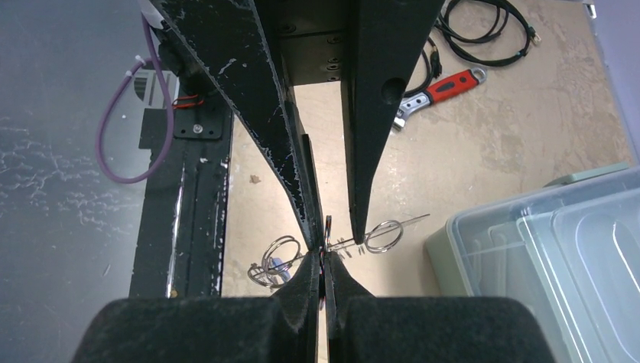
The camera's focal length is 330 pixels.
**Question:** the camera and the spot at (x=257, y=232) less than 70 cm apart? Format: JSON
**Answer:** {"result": true}

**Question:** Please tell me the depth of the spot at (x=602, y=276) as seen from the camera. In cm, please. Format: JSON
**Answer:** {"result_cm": 27.6}

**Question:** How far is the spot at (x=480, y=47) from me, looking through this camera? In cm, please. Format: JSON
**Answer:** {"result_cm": 62.0}

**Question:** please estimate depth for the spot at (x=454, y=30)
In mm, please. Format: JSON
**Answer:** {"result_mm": 628}

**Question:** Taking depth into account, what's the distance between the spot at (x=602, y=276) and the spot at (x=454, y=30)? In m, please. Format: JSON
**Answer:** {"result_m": 0.510}

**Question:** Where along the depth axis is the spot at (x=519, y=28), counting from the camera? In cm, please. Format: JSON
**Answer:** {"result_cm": 64.9}

